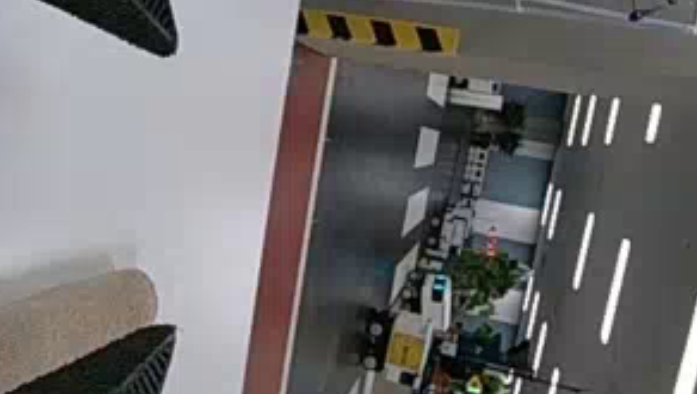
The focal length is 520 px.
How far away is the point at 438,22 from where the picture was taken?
1997mm

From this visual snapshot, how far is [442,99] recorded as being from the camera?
7.912m

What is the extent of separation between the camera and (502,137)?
1320.4 cm

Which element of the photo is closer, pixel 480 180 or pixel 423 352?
pixel 423 352

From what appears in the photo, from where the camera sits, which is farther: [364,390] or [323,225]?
[364,390]

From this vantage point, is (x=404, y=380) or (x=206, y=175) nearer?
(x=206, y=175)

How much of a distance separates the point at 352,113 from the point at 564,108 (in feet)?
33.871

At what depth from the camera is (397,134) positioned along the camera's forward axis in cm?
536.0

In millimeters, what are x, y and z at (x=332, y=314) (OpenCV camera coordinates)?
(-118, 956, 4267)

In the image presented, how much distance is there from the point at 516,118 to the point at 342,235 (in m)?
10.051

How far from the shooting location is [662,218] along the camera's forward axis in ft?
15.862

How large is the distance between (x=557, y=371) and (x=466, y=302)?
1.823 m

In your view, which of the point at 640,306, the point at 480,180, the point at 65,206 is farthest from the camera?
the point at 480,180

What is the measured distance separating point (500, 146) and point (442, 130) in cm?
523.4

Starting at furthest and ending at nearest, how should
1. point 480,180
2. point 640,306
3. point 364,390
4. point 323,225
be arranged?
point 480,180 → point 364,390 → point 640,306 → point 323,225

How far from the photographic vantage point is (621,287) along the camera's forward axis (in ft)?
18.867

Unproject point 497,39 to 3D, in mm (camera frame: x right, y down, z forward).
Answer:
(574, -605, 1938)

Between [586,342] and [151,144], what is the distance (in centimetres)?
760.7

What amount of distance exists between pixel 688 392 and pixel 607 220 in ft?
12.653

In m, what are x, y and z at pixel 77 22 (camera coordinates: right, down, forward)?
(-0.149, -0.096, 0.292)

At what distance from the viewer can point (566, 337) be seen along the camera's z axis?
8.180 meters

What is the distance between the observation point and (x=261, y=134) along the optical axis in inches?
20.75

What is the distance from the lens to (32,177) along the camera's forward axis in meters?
0.288
